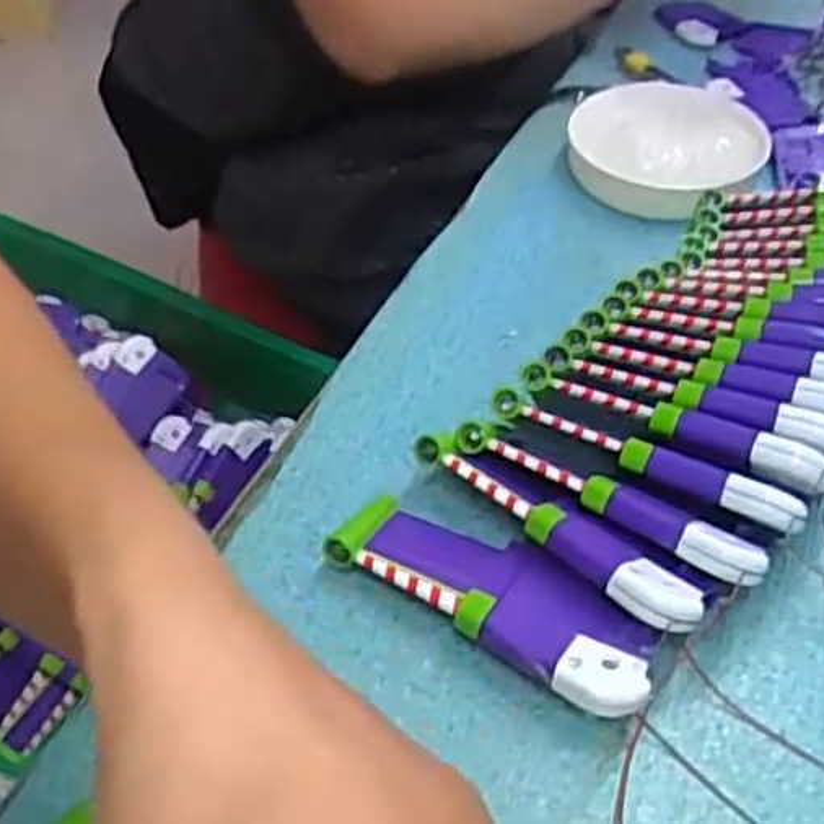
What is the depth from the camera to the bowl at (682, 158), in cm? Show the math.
Edges: (566, 149), (772, 149)
True size across the line of sight: about 11.1 cm
Size in pixels = 772 - 566 = 206 px
Focal length: about 1020 px
Distance = focal length * true size / size in pixels = 1020 * 11.1 / 206 = 55.0 cm
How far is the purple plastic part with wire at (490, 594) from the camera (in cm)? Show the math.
Edges: (353, 513), (651, 694)
True size across the line of sight: about 12.0 cm
Size in pixels = sqrt((651 - 353)^2 + (694 - 513)^2) = 349 px
Distance = focal length * true size / size in pixels = 1020 * 12.0 / 349 = 35.1 cm
